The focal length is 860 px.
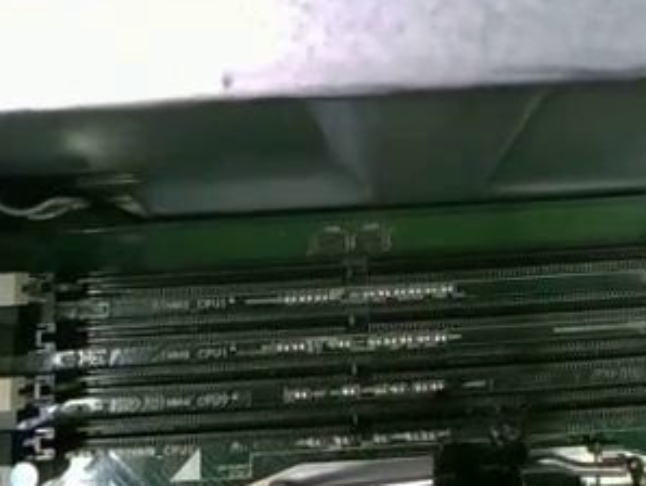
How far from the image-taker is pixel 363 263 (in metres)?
0.19

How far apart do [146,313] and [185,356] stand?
0.042 ft

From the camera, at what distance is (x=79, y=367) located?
0.636 ft

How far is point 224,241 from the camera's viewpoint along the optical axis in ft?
0.64

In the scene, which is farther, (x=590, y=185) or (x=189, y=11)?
(x=590, y=185)

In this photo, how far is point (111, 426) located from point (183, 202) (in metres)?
0.05

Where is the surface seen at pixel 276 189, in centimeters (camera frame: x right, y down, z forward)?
(-0.9, -1.1, 17.6)

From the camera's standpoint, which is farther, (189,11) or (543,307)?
(543,307)

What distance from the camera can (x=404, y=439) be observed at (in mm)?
189

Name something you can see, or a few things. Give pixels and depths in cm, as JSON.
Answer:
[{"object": "grey sheet-metal case wall", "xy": [428, 46], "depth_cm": 4.3}]

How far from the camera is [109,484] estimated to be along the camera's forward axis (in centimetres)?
19.6

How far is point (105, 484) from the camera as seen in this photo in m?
0.20

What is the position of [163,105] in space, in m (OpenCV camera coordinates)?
(-0.008, -0.007, 0.045)

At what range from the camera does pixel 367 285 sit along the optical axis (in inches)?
7.55

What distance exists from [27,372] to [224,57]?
0.15 metres

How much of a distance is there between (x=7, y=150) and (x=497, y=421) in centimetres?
11.2

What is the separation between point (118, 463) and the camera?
19.6cm
